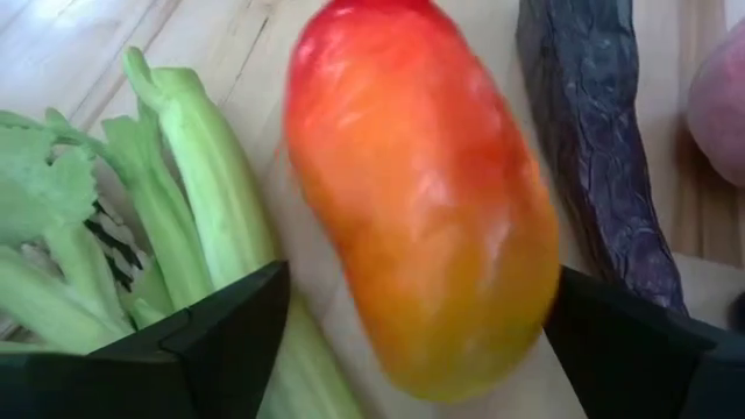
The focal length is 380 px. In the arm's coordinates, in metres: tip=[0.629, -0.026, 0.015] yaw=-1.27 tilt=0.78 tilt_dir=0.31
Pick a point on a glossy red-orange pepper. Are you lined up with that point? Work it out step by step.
Glossy red-orange pepper: at (414, 164)
Going straight down, the gripper lands at: (410, 279)
Error right in the picture ≈ -0.001 m
Error up in the picture ≈ 0.013 m
Picture right, in the arm's axes = (cos(yaw), sin(yaw)) = (cos(-1.27), sin(-1.27)) = (0.296, -0.955)
Picture up, in the arm's axes = (-sin(yaw), cos(yaw)) = (0.955, 0.296)
Move = error right × picture right + error up × picture up = -0.001 × (0.296, -0.955) + 0.013 × (0.955, 0.296) = (0.012, 0.005) m
New position = tip + move = (0.629, -0.026) + (0.012, 0.005) = (0.641, -0.021) m
Length of the move = √(0.012² + 0.005²) = 0.013 m
Lined up (within 0.02 m)? 0.013 < 0.02, so yes
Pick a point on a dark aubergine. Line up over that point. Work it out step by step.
Dark aubergine: at (575, 33)
Going straight down, the gripper lands at: (410, 279)
Error right in the picture ≈ 0.054 m
Error up in the picture ≈ 0.074 m
Picture right, in the arm's axes = (cos(yaw), sin(yaw)) = (cos(-1.27), sin(-1.27)) = (0.296, -0.955)
Picture up, in the arm's axes = (-sin(yaw), cos(yaw)) = (0.955, 0.296)
Move = error right × picture right + error up × picture up = 0.054 × (0.296, -0.955) + 0.074 × (0.955, 0.296) = (0.087, -0.030) m
New position = tip + move = (0.629, -0.026) + (0.087, -0.030) = (0.716, -0.056) m
Length of the move = √(0.087² + (-0.030)²) = 0.092 m
Lined up to begin with (within 0.02 m)? 0.092 ≥ 0.02, so no
